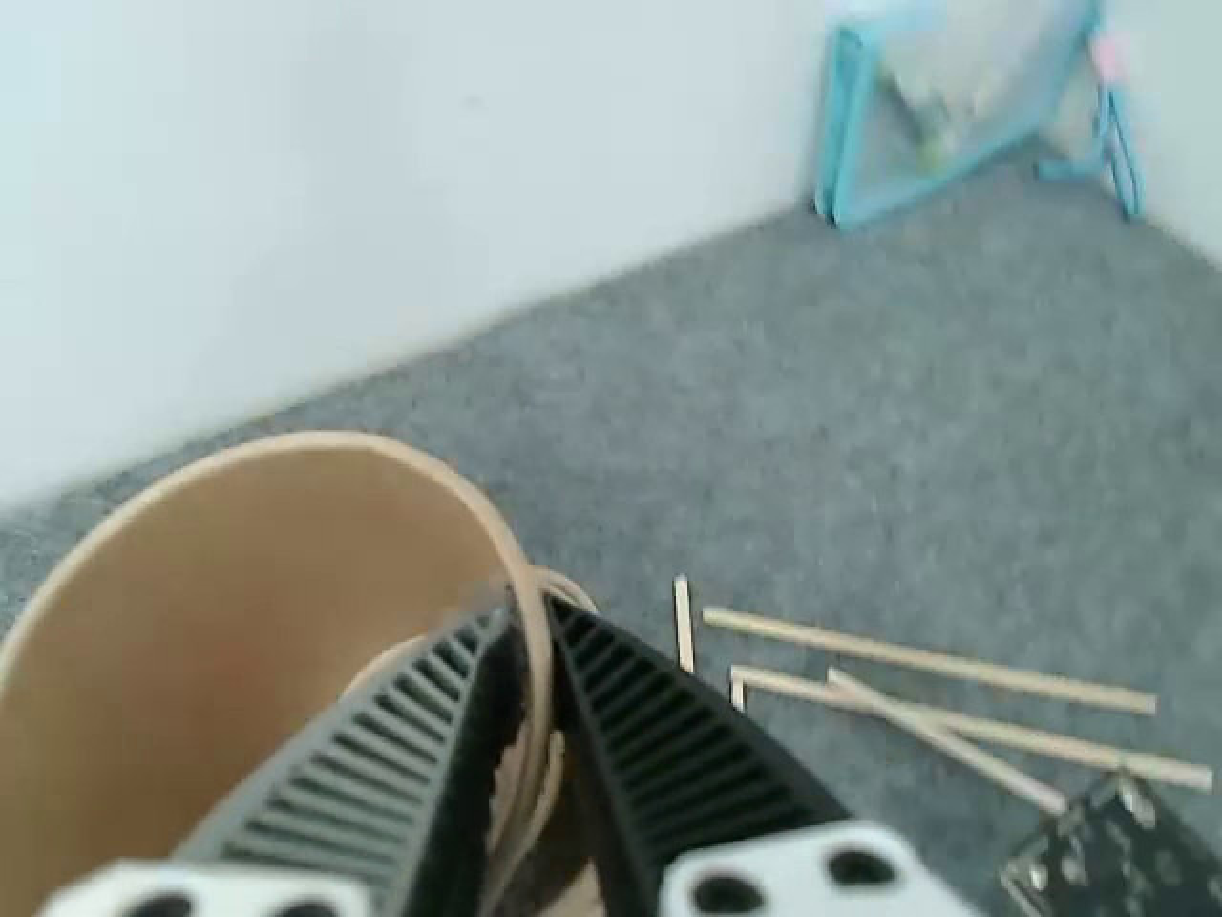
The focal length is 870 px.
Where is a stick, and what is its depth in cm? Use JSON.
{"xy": [1020, 679], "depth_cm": 33.1}
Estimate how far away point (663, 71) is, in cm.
41.1
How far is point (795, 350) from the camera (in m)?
0.373
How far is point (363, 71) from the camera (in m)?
0.347
